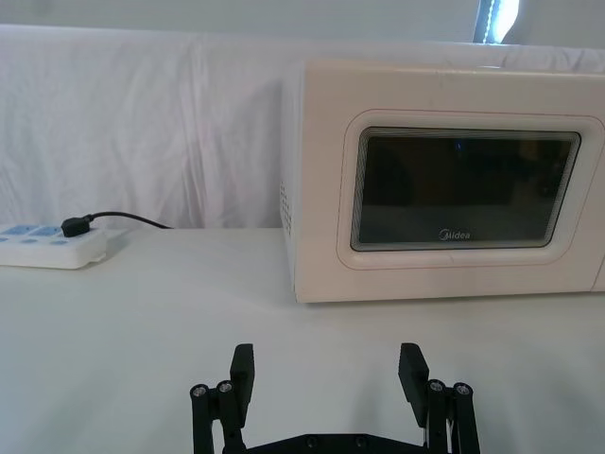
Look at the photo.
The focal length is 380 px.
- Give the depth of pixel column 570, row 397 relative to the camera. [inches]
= 11.9
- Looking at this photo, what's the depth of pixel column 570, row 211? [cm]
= 39.7
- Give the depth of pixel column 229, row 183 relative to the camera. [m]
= 0.670
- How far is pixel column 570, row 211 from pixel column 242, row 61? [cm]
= 50.2
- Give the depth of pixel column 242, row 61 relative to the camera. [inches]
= 23.7
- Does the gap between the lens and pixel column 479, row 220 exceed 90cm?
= no
